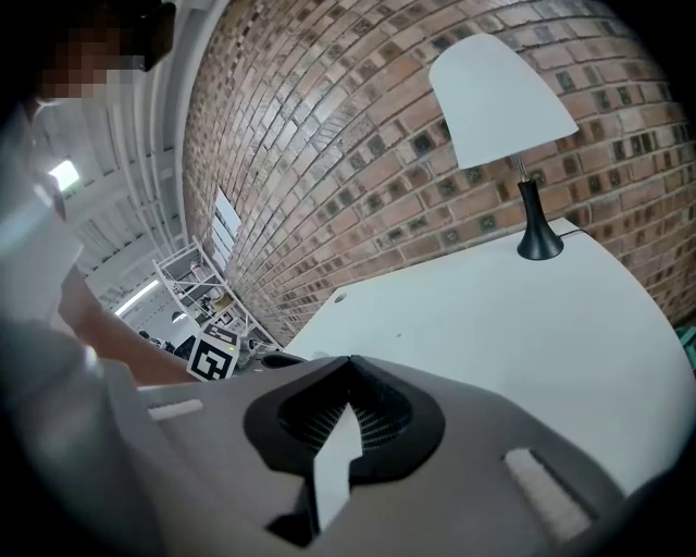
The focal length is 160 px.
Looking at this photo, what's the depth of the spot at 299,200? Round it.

about 58 cm

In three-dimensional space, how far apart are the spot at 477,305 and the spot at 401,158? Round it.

about 37 cm

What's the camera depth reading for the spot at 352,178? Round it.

about 44 cm

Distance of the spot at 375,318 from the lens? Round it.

about 38 cm

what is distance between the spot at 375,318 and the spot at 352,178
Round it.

about 39 cm

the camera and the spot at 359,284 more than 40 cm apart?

yes

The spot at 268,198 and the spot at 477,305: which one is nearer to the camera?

the spot at 477,305

